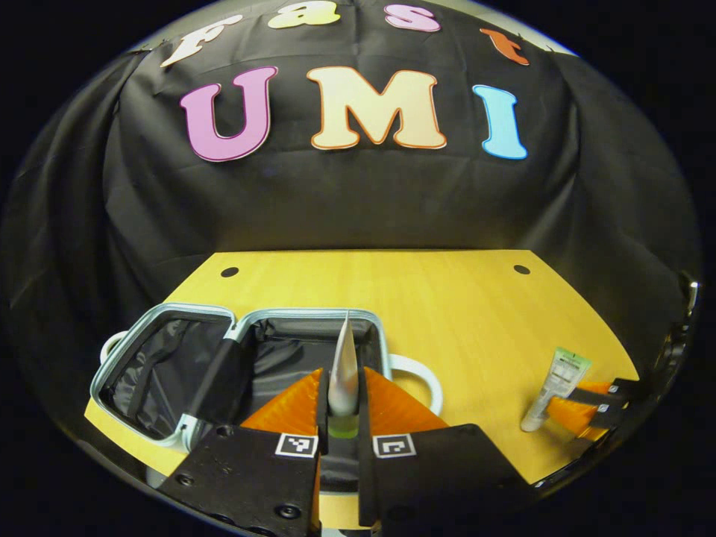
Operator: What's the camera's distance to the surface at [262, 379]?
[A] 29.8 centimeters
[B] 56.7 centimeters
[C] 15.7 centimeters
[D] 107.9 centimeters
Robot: A
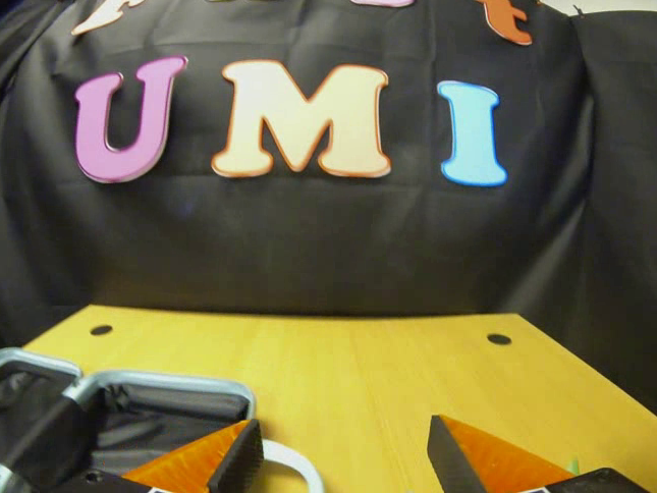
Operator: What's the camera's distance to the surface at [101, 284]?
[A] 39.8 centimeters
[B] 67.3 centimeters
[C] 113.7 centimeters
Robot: B
